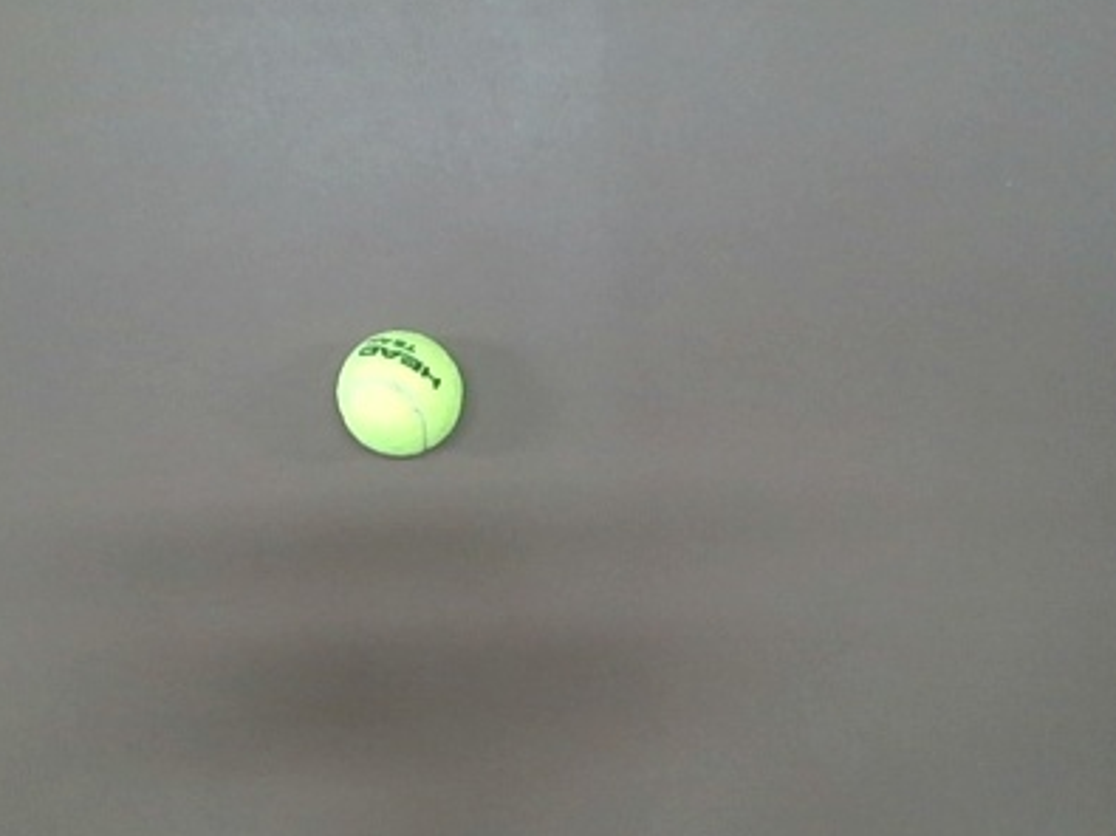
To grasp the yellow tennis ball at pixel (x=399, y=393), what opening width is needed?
Close to 62 millimetres.
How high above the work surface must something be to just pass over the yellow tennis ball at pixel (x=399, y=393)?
Its top is 54 millimetres up.
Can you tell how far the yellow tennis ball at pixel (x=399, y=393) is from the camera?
Roughly 560 millimetres from the viewpoint.
